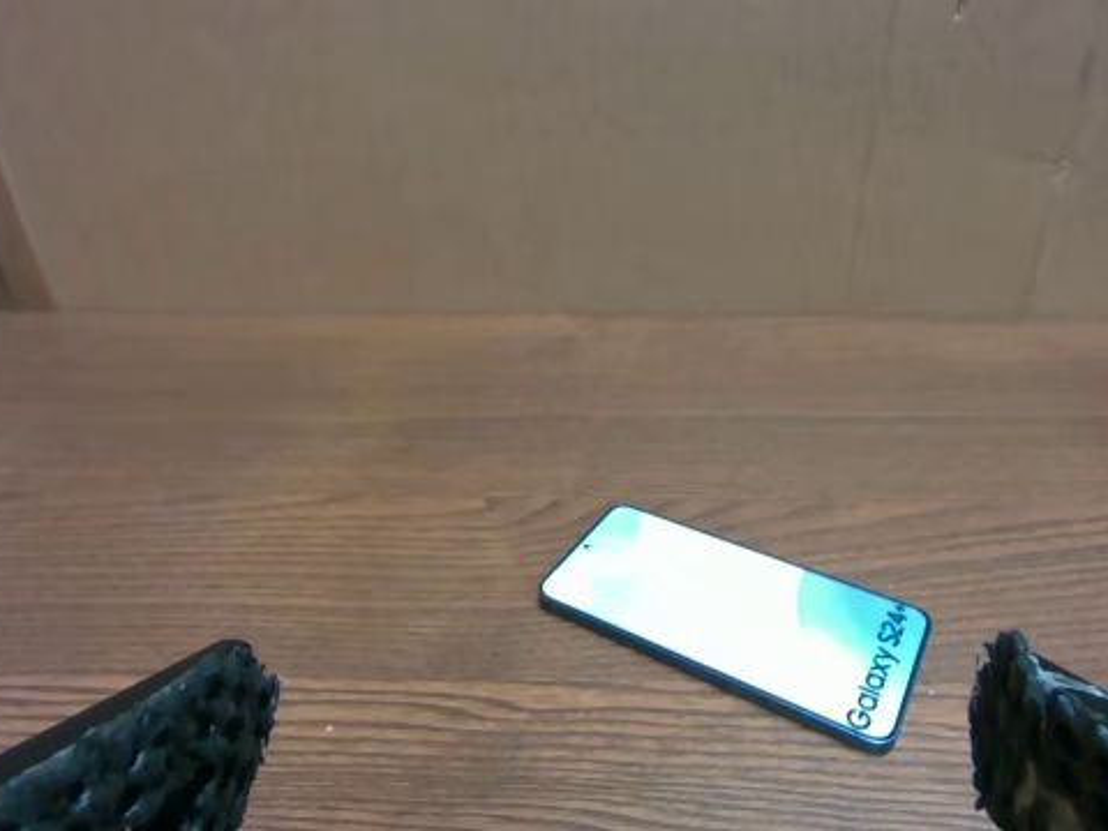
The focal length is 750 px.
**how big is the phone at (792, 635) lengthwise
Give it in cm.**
roughly 15.6 centimeters

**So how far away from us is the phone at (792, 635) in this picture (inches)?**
roughly 12.1 inches

